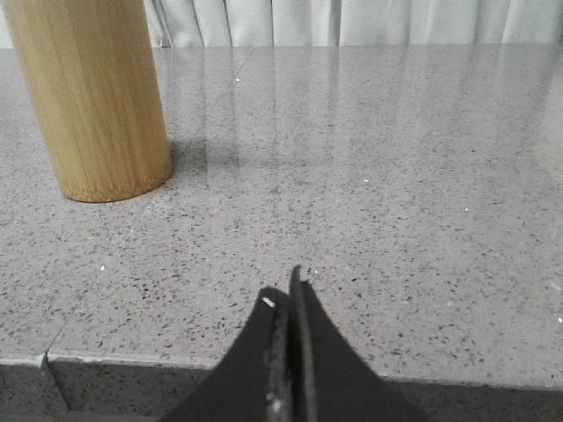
Q: Okay, point (191, 250) versus point (396, 133): which one's closer to the camera? Reply in plain English.
A: Checking point (191, 250) against point (396, 133), the one with less depth is point (191, 250).
Q: Depth estimate for point (476, 150), please. A rough figure will do. Reply in plain English.
A: The camera sees point (476, 150) at a depth of 35 cm.
Q: Where along the depth axis is point (387, 157), counting from the camera? A rough figure will do. Reply in plain English.
A: The distance between the lens and point (387, 157) is 35 cm.
Q: From where this photo was taken, how far away is point (120, 77)? A rough figure will do. Reply in plain English.
A: The camera depth at point (120, 77) is 27 cm.
Q: the depth at point (53, 48)? A rough figure will do. Reply in plain English.
A: The camera depth at point (53, 48) is 24 cm.
